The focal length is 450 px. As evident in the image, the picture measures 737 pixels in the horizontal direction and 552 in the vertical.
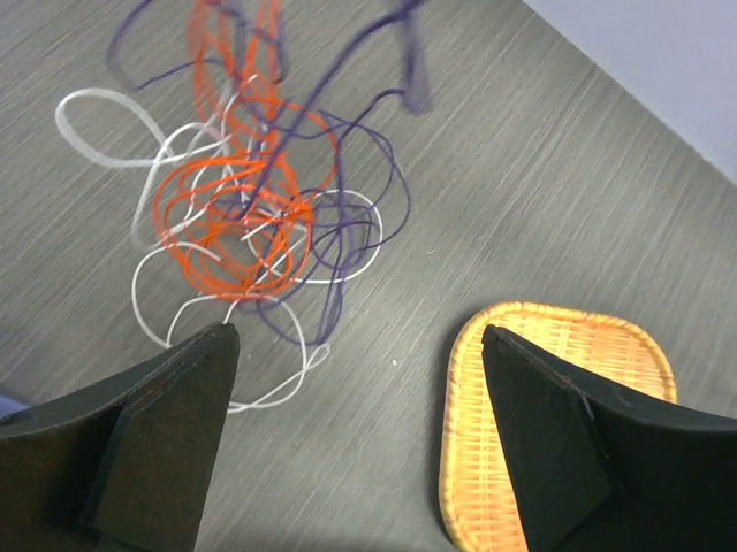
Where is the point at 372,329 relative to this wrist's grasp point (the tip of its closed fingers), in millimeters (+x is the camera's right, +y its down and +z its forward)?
(6, 21, 199)

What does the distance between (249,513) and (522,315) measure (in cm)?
24.5

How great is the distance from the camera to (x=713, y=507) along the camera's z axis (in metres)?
0.06

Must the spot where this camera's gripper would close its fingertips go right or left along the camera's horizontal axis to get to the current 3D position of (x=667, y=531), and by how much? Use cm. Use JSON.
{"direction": "right", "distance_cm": 4.6}

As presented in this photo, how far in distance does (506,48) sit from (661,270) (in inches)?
10.21

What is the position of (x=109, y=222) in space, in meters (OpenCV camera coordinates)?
(-0.186, -0.040, 0.321)

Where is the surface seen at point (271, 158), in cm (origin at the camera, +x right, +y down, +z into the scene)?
(-7.8, -9.6, 35.9)

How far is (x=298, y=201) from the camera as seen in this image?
35.6cm

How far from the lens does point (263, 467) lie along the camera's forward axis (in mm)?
311

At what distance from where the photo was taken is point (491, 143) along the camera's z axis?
409mm

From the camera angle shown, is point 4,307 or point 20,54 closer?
point 4,307

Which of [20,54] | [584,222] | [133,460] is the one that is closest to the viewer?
[133,460]

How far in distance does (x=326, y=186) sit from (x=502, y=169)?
0.16m

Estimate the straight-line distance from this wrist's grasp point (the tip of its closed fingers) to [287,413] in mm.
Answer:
197

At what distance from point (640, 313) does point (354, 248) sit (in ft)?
0.88

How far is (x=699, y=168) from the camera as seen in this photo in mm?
461

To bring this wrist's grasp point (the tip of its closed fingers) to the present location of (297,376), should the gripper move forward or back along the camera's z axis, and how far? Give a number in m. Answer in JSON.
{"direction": "forward", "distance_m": 0.180}

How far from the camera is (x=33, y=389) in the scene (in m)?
0.29

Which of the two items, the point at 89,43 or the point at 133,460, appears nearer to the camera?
the point at 133,460

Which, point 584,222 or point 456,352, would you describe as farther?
point 584,222

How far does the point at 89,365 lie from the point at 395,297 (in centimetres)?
22.0

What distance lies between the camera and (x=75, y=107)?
33.2 centimetres

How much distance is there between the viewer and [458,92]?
0.41m

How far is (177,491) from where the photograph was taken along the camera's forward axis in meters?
0.10

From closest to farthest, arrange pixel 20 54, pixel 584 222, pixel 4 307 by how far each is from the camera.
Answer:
1. pixel 4 307
2. pixel 20 54
3. pixel 584 222

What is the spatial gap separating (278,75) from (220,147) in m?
0.08

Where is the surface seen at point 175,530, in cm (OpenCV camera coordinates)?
(-4.3, 5.7, 10.0)
